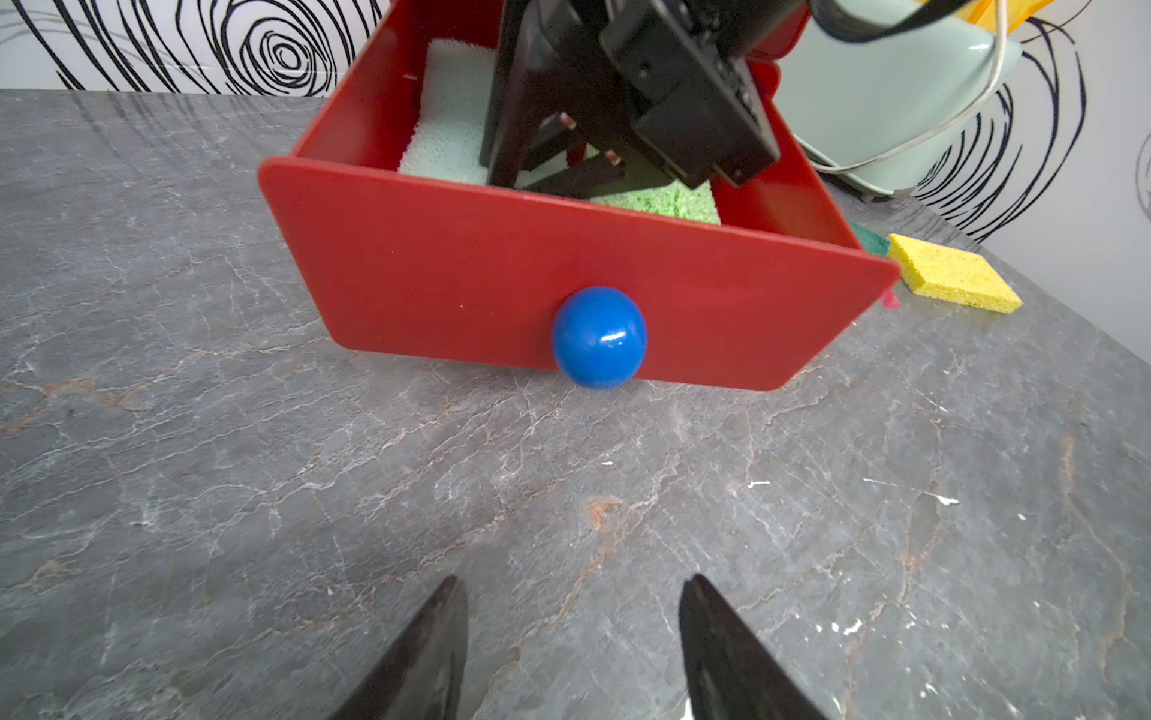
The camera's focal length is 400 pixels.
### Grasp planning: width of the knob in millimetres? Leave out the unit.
29

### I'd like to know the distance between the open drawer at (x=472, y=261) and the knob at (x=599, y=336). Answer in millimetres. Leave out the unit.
42

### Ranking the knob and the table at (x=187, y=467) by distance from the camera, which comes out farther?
table

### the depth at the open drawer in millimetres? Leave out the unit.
119

